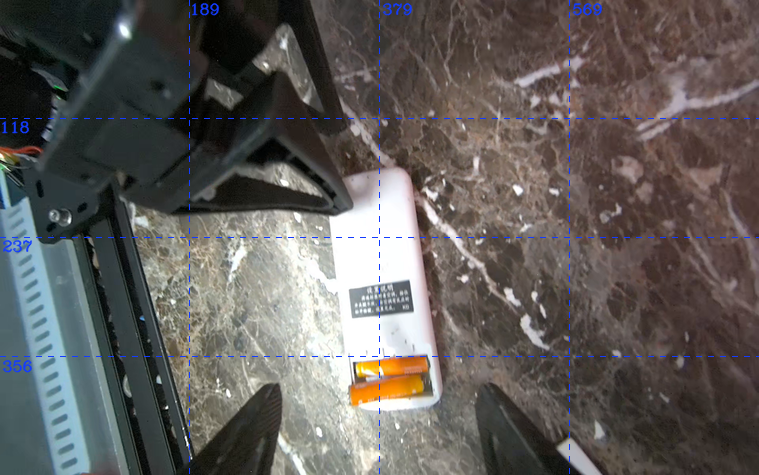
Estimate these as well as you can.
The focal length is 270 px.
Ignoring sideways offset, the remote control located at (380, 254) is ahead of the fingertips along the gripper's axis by 8 cm.
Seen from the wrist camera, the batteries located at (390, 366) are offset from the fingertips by 1 cm right.
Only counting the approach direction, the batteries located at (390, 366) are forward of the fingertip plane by 5 cm.
